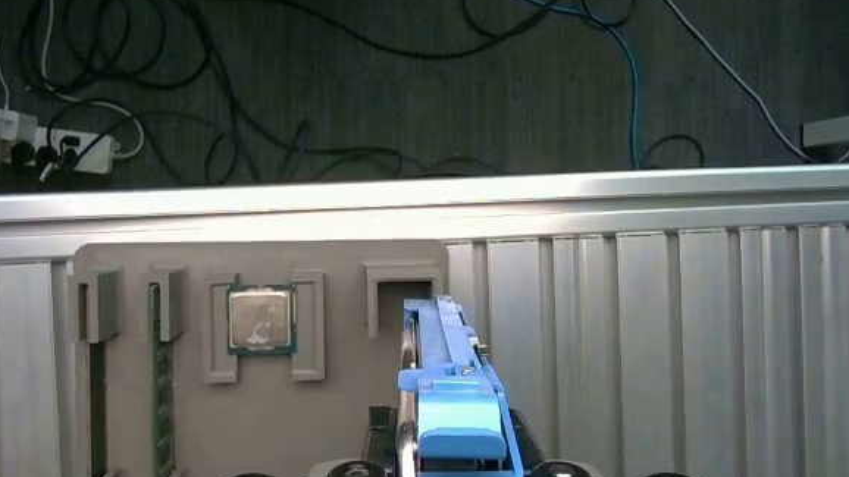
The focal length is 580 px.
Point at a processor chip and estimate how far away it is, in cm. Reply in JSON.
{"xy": [260, 311], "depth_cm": 31.3}
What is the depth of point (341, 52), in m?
1.165
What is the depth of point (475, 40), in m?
1.187
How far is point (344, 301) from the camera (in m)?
0.327
